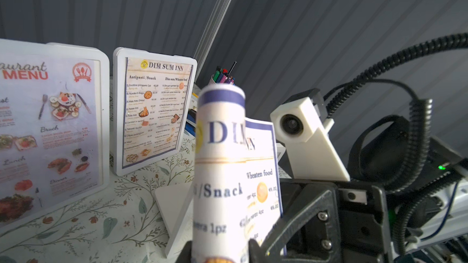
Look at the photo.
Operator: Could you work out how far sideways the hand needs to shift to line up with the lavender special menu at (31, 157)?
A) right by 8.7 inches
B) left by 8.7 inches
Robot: B)
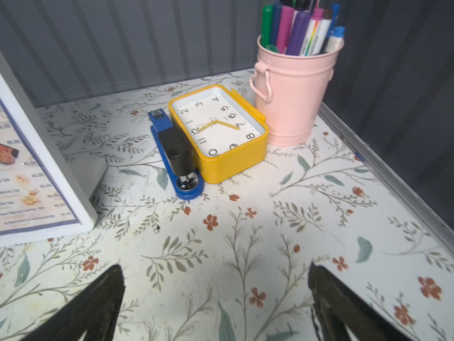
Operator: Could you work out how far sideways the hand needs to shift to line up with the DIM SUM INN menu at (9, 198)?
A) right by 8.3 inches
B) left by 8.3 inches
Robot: B)
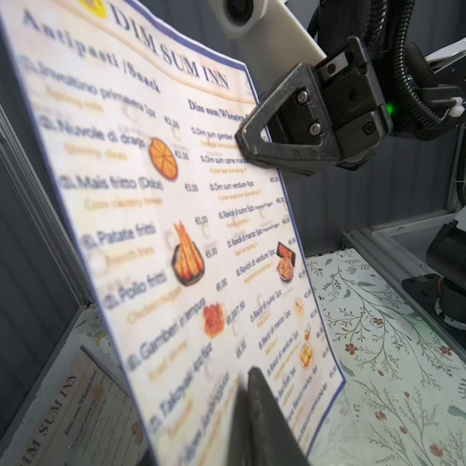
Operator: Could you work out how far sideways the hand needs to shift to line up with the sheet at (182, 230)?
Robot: Left by 0.5 inches.
